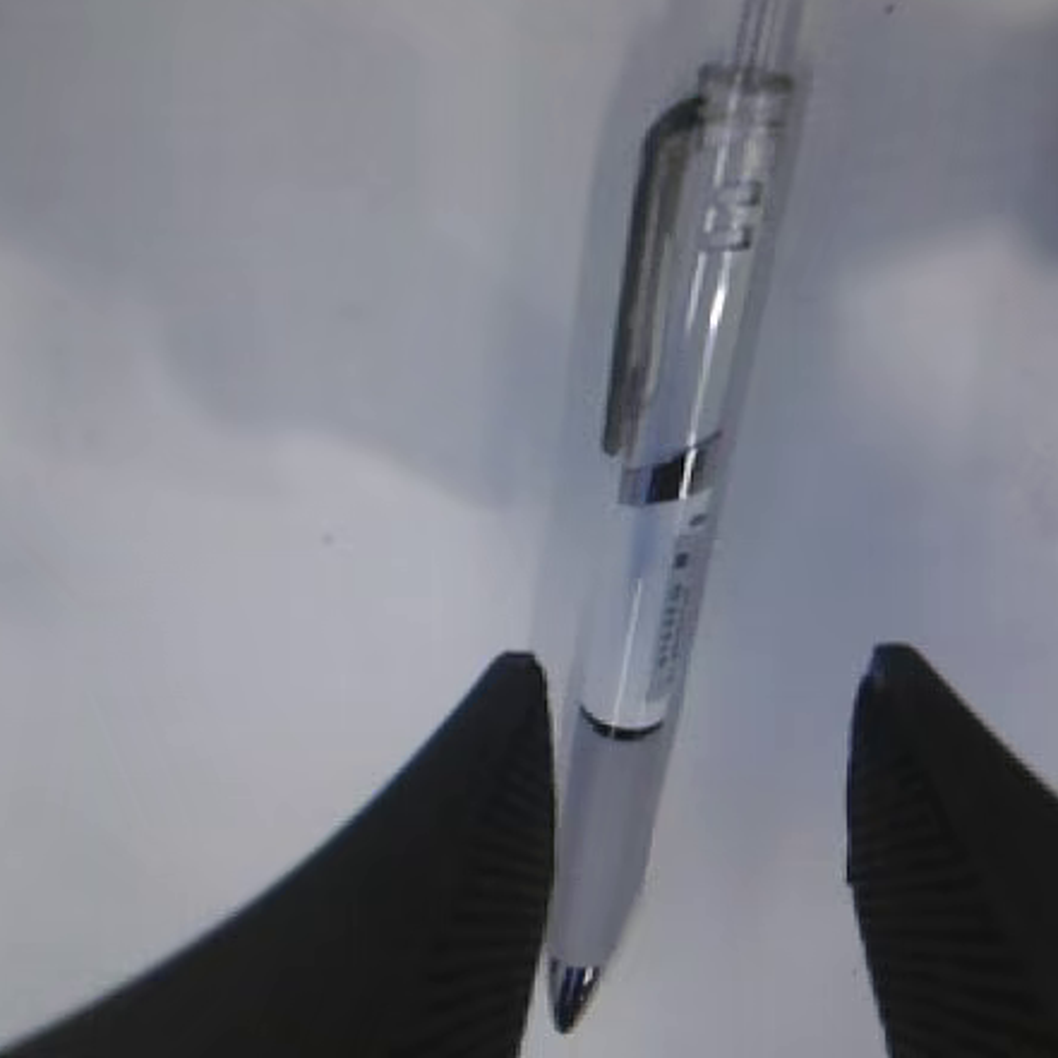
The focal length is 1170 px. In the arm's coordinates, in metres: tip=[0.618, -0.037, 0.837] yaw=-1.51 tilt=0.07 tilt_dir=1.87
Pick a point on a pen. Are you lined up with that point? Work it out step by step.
Pen: pixel (689, 308)
Going straight down, the gripper lands at: (701, 539)
Gap right in the picture ≈ -0.002 m
Gap up in the picture ≈ 0.029 m
Picture right, in the arm's axes = (cos(yaw), sin(yaw)) = (cos(-1.51), sin(-1.51)) = (0.061, -0.998)
Picture up, in the arm's axes = (-sin(yaw), cos(yaw)) = (0.998, 0.061)
Move = gap right * picture right + gap up * picture up = -0.002 * (0.061, -0.998) + 0.029 * (0.998, 0.061) = (0.029, 0.004) m
Target = tip + move = (0.618, -0.037) + (0.029, 0.004) = (0.647, -0.033) m
Distance to move = sqrt(0.029^2 + 0.004^2) = 0.029 m
Lined up (within 0.02 m)? 0.029 >= 0.02, so no
